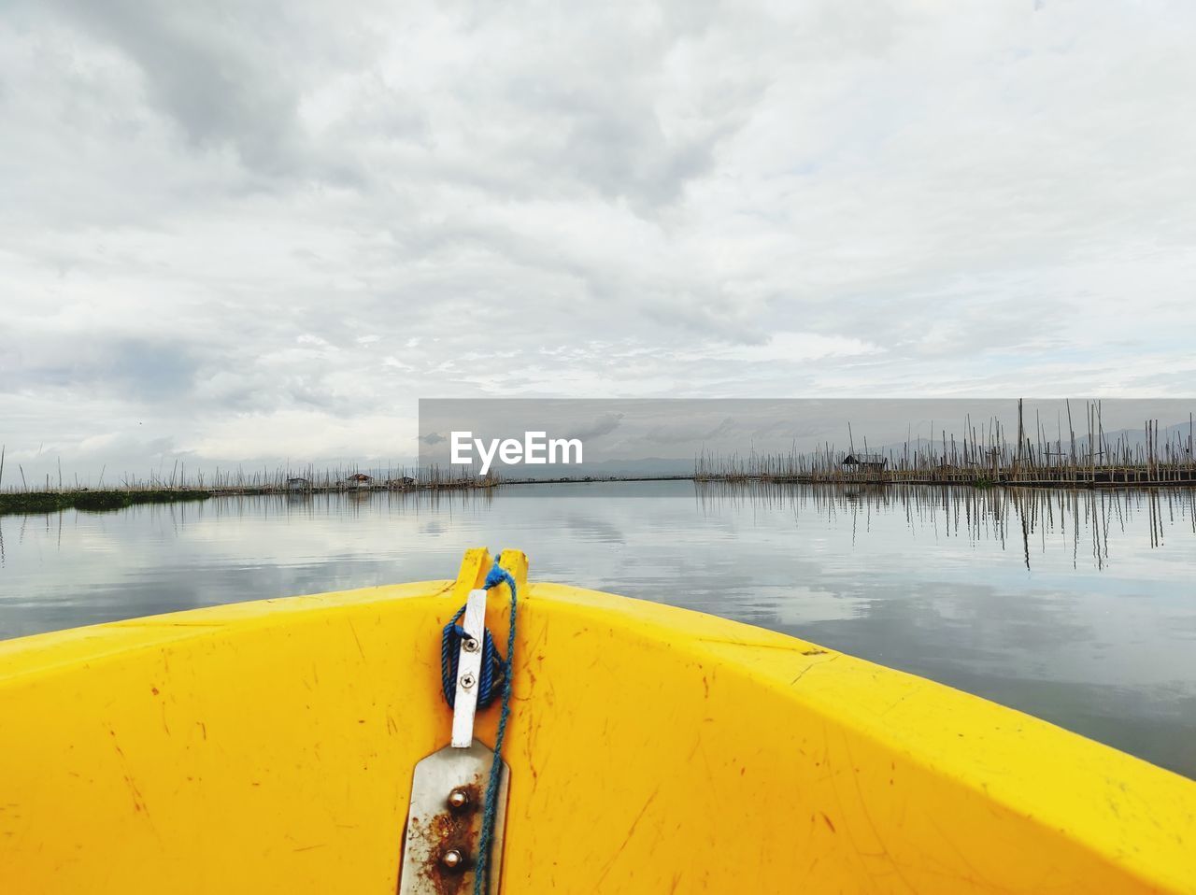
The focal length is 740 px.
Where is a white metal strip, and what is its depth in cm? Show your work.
Position in the image: (469, 670)
Endpoints: (461, 748), (477, 590)
Size in pixels = sqrt((477 - 461)**2 + (748 - 590)**2) = 159 px
Actual size ~ 15.0 cm
Distance from the camera = focal length * actual size / size in pixels = 740 * 15.0 / 159 = 69.8 cm
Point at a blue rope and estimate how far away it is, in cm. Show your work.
Position in the image: (455, 656)
Endpoints: (452, 617), (482, 707)
Size in pixels = sqrt((482 - 452)**2 + (707 - 617)**2) = 95 px
Actual size ~ 9.0 cm
Distance from the camera = focal length * actual size / size in pixels = 740 * 9.0 / 95 = 70.1 cm
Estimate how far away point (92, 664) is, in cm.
64.2
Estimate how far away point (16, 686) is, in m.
0.610
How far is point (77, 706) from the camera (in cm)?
63.2
